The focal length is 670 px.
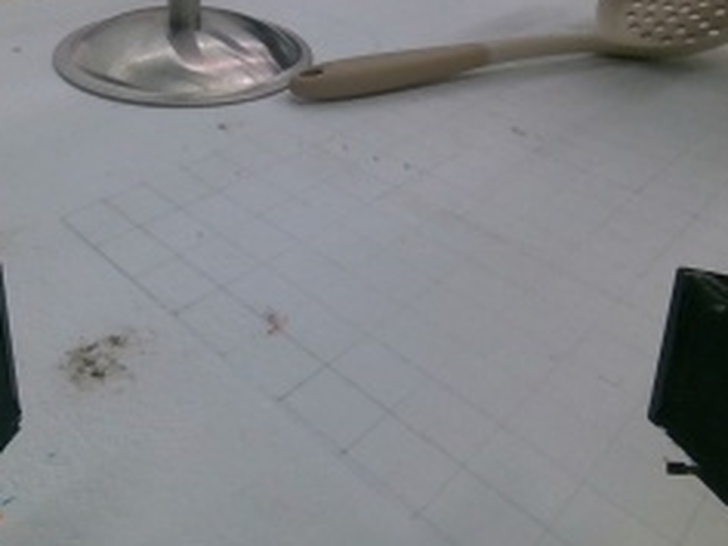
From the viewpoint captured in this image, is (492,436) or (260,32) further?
(260,32)

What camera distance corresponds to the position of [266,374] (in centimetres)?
19.8

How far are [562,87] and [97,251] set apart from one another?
0.949 feet

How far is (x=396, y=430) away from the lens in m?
0.189

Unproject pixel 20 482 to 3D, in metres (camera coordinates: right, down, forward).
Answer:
(-0.086, 0.053, 0.157)

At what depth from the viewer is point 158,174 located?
0.276m

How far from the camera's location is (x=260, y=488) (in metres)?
0.168

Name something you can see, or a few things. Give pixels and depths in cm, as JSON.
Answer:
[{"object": "slotted spoon", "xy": [689, 4], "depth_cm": 44.4}]

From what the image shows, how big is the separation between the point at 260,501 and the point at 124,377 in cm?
5.6

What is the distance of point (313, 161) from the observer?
30.1 centimetres

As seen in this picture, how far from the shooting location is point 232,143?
304 mm

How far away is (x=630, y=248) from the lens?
27.8 cm

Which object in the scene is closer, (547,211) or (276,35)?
(547,211)

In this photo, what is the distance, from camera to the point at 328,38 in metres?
0.427

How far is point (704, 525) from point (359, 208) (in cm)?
15.6

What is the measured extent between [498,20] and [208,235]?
13.29 inches

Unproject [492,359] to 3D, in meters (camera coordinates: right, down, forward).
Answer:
(0.039, 0.027, 0.217)

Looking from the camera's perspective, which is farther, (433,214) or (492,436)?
(433,214)
